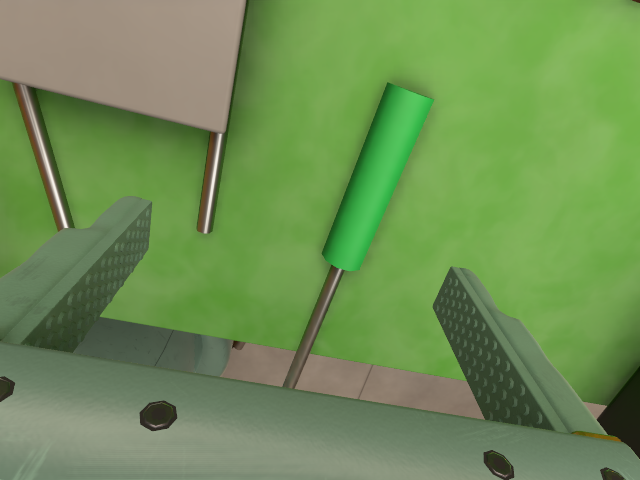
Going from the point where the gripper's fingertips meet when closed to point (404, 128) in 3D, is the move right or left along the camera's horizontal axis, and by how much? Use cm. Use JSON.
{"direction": "right", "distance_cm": 5.1}

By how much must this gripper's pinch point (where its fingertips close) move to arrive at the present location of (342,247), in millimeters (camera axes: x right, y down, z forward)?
(20, -2, 96)

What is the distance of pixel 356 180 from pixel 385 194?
1.9 cm

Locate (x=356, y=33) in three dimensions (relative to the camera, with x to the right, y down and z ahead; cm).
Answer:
(1.9, -10.5, 20.8)

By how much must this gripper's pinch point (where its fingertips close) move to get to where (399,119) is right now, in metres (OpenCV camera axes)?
(0.048, -0.070, 0.062)

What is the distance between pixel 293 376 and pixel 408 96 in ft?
0.695

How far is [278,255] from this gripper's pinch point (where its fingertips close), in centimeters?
11.4

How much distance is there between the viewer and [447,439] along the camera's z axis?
6.4 cm

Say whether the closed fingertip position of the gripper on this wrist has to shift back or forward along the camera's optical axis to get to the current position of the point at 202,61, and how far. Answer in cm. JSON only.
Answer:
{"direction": "forward", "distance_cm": 3.1}

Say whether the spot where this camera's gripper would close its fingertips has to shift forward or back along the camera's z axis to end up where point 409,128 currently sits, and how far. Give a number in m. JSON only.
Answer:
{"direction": "forward", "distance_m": 0.064}

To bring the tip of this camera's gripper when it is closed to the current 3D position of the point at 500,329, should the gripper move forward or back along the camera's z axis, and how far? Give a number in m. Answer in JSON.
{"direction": "back", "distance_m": 0.029}

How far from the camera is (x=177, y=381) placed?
6.0cm

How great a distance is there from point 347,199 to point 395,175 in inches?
1.24

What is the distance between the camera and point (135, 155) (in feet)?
0.761

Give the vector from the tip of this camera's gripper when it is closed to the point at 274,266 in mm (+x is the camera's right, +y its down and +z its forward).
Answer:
(-24, 11, 116)

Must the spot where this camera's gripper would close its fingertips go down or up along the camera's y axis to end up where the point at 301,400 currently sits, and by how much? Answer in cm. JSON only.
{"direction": "down", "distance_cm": 1.8}

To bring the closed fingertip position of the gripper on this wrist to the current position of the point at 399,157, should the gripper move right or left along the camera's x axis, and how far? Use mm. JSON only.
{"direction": "right", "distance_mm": 50}

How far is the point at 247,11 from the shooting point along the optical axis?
20.1 cm

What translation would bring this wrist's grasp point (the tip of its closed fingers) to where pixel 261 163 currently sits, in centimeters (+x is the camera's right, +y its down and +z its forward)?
(-2.8, -5.1, 8.4)

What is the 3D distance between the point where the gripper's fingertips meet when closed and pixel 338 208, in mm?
103
